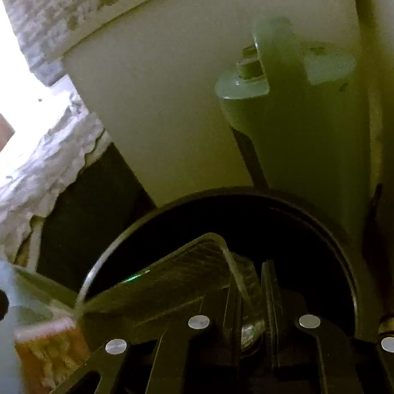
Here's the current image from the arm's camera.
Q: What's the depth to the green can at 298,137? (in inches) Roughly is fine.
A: 10 in
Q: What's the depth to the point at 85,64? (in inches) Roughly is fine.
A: 18 in
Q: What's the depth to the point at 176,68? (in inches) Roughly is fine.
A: 17 in
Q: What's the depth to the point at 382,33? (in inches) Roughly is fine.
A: 11 in
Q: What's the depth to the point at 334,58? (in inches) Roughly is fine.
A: 9 in
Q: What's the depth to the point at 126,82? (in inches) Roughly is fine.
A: 19 in
